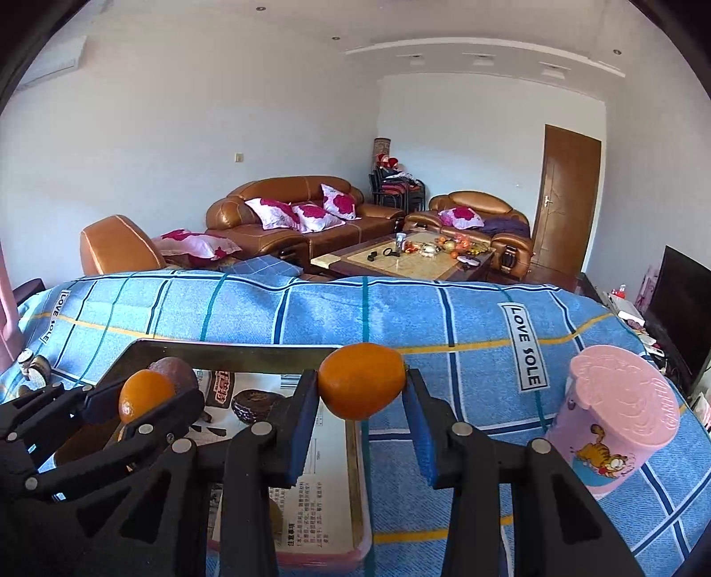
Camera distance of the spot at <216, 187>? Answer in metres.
It's roughly 2.141 m from the lens.
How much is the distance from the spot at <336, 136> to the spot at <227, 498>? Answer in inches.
Around 152.8 in, point to point.
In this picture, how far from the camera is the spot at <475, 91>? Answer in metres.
Approximately 2.834 m.
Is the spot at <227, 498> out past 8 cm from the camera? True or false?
False
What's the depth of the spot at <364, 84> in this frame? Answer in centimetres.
Somewhere near 316.1 cm.
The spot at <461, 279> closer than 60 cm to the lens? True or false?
False
